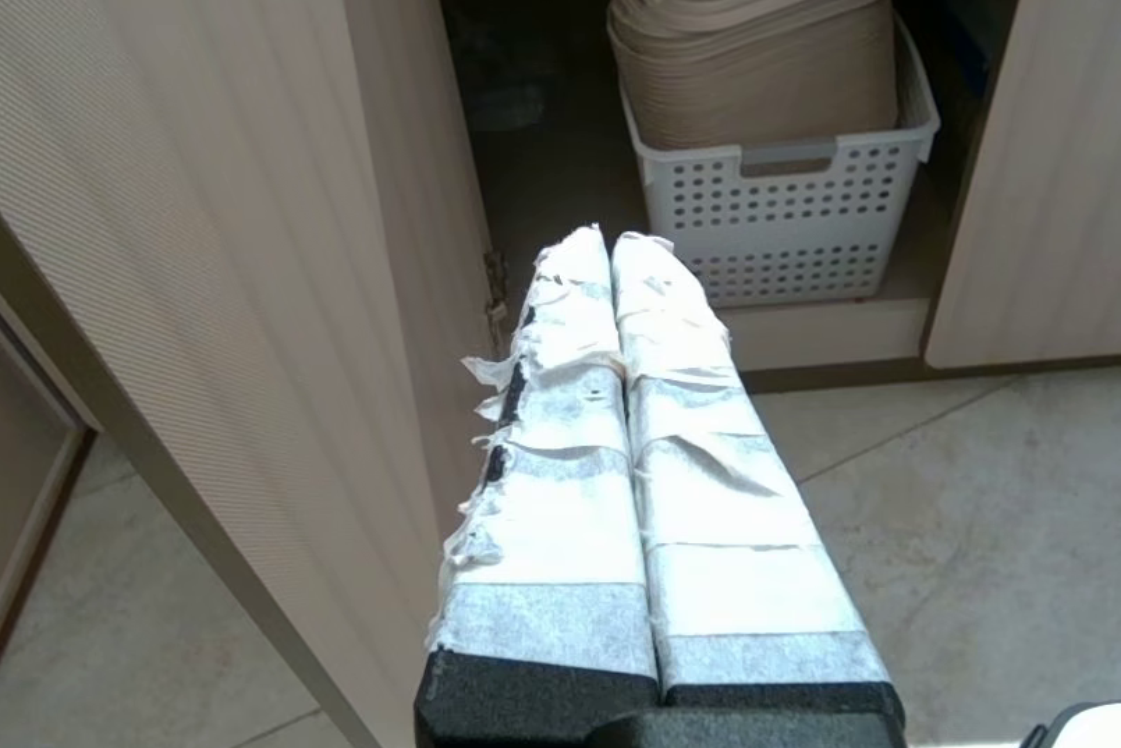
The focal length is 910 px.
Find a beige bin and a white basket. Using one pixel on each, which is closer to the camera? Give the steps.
Beige bin: pixel (751, 4), depth ≈ 69.3 cm
White basket: pixel (783, 237), depth ≈ 83.1 cm
Comparison: 69.3 < 83.1
Closer to the camera: beige bin
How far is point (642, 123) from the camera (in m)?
0.799
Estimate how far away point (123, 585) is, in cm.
85.2
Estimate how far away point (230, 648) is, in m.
0.798
